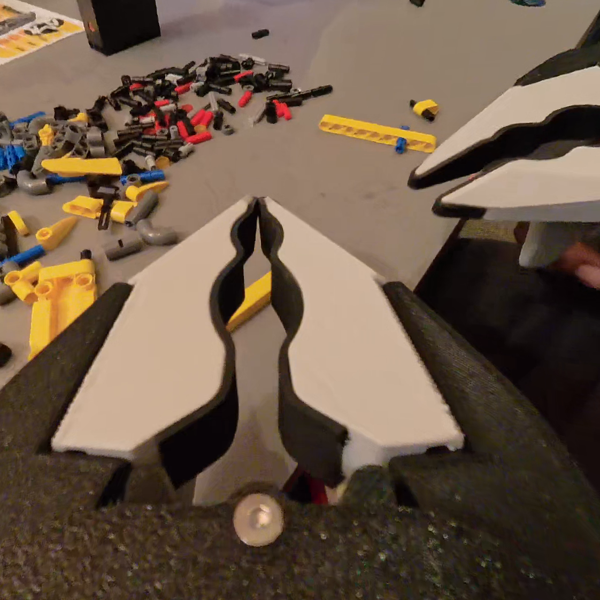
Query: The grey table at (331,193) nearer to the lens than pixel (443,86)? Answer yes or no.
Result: Yes.
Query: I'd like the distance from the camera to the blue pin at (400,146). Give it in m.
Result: Approx. 0.252 m.
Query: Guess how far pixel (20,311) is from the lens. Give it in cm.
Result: Approx. 17.4 cm.
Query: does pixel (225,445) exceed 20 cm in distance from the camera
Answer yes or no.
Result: No.
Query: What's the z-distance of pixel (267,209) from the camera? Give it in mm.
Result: Approx. 121 mm.
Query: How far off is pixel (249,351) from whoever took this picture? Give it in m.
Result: Approx. 0.174 m.
